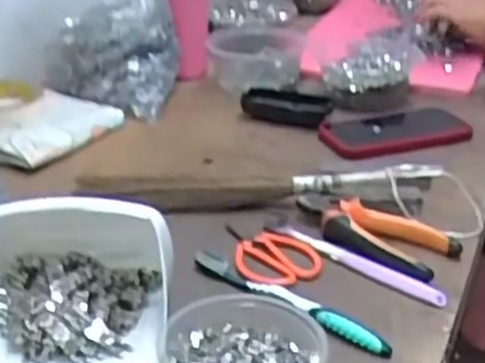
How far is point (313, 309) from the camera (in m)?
0.613
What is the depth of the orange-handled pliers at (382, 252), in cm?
70.0
